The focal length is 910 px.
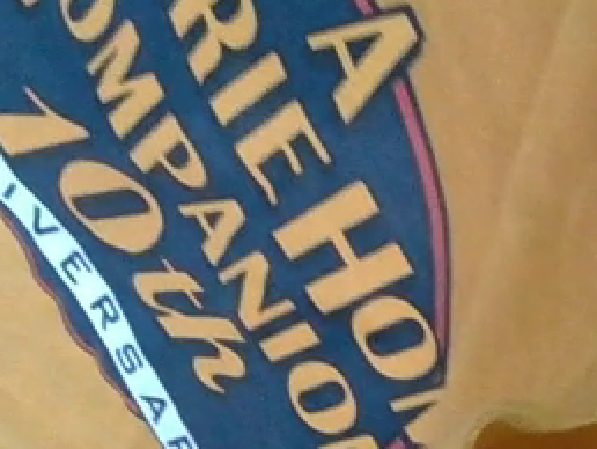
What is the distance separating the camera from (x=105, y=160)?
0.230 m

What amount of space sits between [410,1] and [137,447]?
175 millimetres

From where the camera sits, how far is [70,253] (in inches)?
10.27

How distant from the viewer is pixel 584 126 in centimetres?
13.6

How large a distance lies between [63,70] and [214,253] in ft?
0.191

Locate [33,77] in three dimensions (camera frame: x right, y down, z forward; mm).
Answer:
(-65, -36, 239)

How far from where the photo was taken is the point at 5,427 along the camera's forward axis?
34.4 cm

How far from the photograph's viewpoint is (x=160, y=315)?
0.242 m

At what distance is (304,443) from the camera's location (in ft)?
0.715

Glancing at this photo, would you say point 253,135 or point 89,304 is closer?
point 253,135

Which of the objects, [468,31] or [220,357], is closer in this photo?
[468,31]

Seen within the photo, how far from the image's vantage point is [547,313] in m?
0.150

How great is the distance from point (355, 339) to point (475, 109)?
2.43 inches

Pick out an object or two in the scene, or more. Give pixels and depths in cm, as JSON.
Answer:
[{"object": "logo", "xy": [207, 179], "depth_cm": 20.5}]

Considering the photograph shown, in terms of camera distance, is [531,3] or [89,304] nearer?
[531,3]

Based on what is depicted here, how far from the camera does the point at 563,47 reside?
5.33 inches

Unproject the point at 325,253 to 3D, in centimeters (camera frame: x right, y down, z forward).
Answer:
(0.6, 0.6, 18.6)

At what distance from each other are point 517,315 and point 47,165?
143 millimetres
